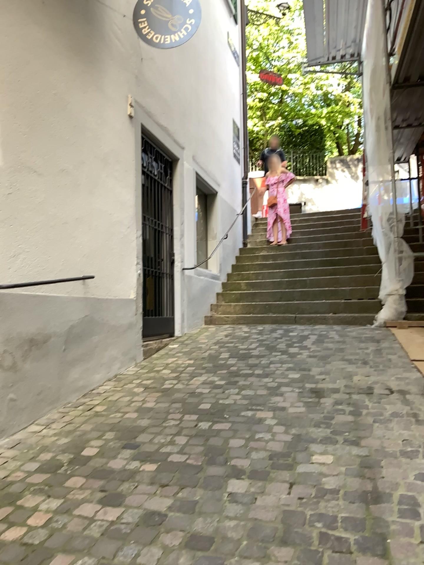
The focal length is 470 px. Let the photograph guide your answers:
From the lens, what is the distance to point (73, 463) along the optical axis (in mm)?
2291

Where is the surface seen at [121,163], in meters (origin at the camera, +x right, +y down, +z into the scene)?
(-0.81, -1.04, 4.19)

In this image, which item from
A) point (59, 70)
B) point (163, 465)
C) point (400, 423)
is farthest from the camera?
point (59, 70)

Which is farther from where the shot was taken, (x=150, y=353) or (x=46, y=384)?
(x=150, y=353)

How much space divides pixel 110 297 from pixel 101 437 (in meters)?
1.53

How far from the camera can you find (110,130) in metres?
4.01

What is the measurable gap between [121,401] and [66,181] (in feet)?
5.22

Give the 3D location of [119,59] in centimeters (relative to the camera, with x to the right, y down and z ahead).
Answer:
(-83, -196, 419)

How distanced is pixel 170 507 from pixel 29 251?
71.5 inches

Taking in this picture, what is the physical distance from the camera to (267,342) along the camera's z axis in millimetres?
4855

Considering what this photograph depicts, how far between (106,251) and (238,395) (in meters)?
1.62

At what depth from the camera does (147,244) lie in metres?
4.98

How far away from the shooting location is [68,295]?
335 cm

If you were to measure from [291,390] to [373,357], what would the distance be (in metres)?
1.10

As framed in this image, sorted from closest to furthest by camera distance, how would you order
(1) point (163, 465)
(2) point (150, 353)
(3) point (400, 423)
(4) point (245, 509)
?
(4) point (245, 509) < (1) point (163, 465) < (3) point (400, 423) < (2) point (150, 353)

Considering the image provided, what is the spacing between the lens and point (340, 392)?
3078mm

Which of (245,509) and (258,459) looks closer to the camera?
(245,509)

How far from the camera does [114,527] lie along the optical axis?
1736mm

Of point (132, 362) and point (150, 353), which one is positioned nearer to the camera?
point (132, 362)

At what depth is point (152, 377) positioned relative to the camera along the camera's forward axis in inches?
148

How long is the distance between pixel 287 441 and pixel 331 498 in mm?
563

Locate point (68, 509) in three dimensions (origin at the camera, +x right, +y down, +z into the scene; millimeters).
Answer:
(-574, 910, 1878)

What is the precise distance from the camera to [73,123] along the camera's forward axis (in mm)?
3453
